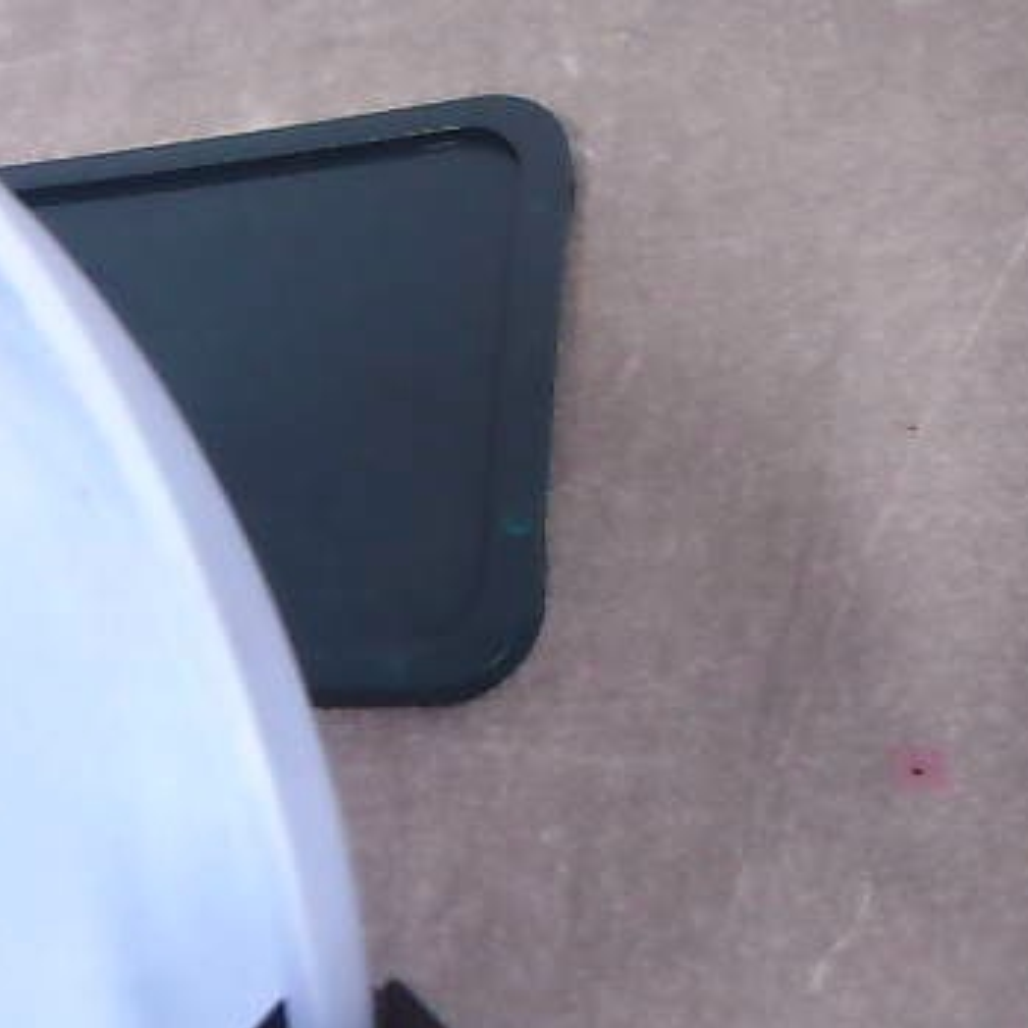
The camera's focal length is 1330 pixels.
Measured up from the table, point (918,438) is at 0 mm.
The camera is 264 mm above the table.
